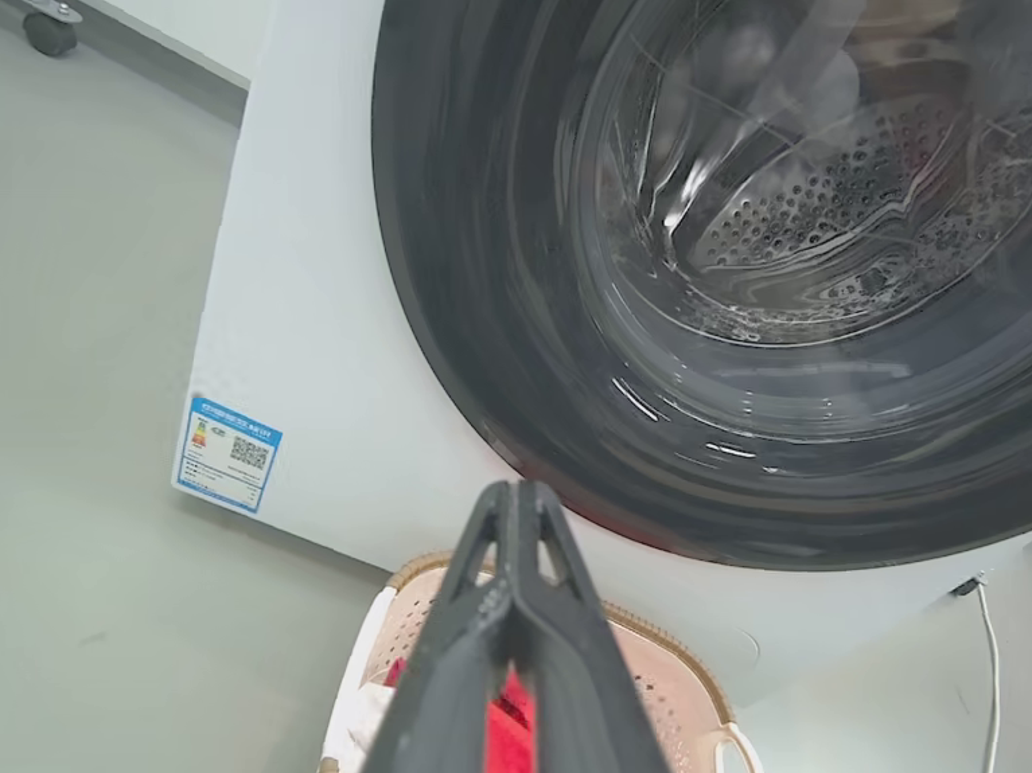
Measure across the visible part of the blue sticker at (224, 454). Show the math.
Actual size ≈ 7.3 cm
Opposite edges: (183, 440), (270, 470)
Apparent size = sqrt((270 - 183)^2 + (470 - 440)^2) = 92 px
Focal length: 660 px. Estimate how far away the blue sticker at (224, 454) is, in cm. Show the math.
Distance from the camera = focal length * actual size / apparent size = 660 * 7.3 / 92 = 52.4 cm
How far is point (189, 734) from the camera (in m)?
0.465
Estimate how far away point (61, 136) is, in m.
0.782
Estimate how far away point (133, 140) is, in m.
0.844
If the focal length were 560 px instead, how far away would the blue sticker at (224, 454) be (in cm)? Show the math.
Distance from the camera = focal length * actual size / apparent size = 560 * 7.3 / 92 = 44.4 cm
